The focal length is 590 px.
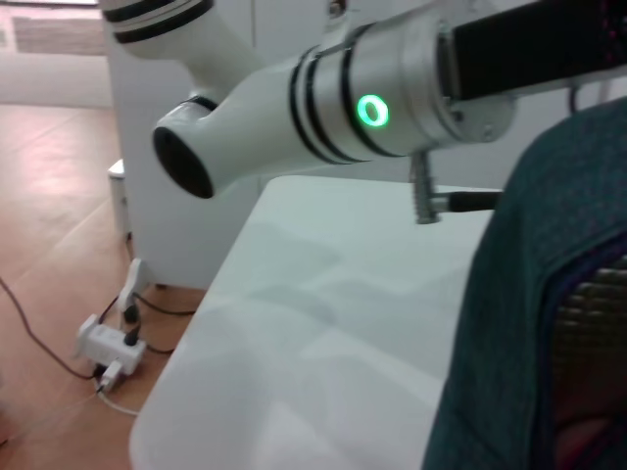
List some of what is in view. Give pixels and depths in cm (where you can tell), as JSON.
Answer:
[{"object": "bag", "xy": [509, 295]}, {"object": "power strip", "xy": [109, 345], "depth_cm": 136.1}]

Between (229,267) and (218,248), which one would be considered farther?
(218,248)

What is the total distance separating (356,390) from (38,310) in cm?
147.7

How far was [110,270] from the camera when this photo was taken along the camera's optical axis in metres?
1.770

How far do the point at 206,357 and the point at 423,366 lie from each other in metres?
0.136

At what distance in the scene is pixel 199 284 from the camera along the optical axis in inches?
63.92

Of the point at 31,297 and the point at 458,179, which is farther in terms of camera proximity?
the point at 31,297

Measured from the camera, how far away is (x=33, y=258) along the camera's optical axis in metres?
1.809

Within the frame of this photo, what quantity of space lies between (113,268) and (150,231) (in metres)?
0.290

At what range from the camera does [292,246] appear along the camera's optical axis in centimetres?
49.5

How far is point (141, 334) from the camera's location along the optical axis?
4.970 feet

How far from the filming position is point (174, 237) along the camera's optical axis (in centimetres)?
156.7

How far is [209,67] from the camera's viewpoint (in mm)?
361

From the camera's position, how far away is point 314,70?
0.298m

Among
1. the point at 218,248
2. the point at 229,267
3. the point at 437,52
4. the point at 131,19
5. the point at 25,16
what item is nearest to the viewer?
the point at 437,52

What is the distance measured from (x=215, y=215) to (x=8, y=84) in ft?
6.834

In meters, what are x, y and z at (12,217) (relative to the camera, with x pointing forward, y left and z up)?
(2.018, 1.038, 0.066)

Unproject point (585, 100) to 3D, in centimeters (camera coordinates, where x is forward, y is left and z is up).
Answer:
(116.3, -51.5, 26.6)
